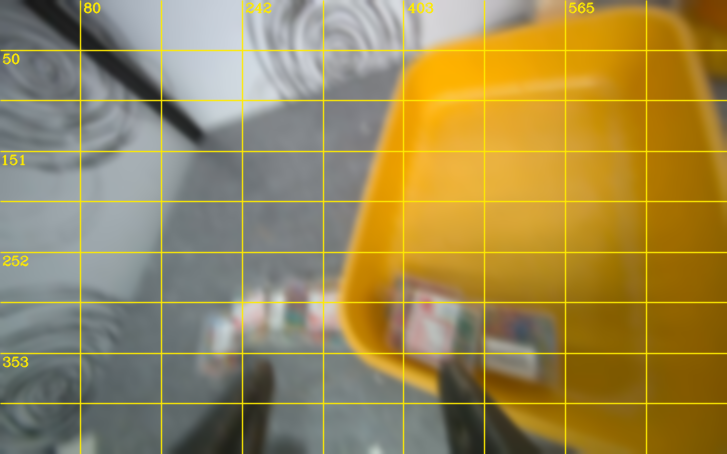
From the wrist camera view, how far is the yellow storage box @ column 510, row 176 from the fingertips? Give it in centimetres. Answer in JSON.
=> {"result_cm": 27.3}
